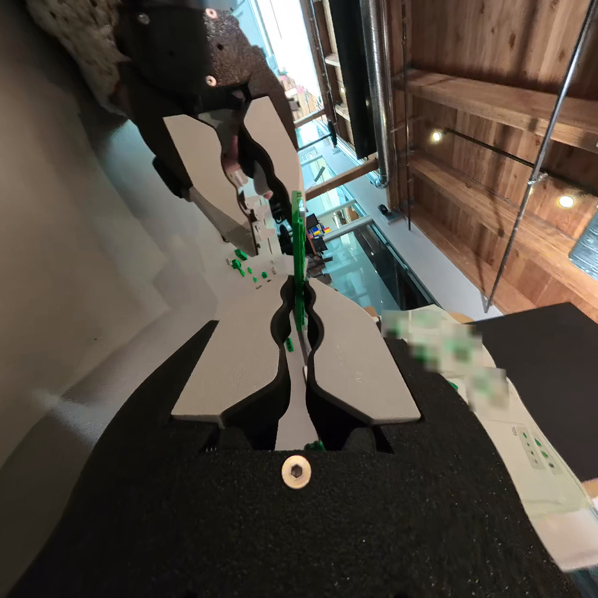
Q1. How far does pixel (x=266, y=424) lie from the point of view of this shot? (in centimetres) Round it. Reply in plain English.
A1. Looking through the camera, pixel (x=266, y=424) is about 7 centimetres away.

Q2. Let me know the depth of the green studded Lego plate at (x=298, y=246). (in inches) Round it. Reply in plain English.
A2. Relative to the camera, the green studded Lego plate at (x=298, y=246) sits at a depth of 5 inches.

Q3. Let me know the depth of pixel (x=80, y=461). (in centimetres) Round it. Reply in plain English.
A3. Seen from the camera, pixel (x=80, y=461) lies at a depth of 9 centimetres.

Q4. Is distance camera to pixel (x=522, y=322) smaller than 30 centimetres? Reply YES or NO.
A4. NO

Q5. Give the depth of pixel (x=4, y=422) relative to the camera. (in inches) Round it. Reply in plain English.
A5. The z-distance from the camera to pixel (x=4, y=422) is 3 inches.

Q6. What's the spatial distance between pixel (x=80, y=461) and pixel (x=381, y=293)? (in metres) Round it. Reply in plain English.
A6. Going straight from pixel (x=80, y=461) to pixel (x=381, y=293) covers 5.18 metres.

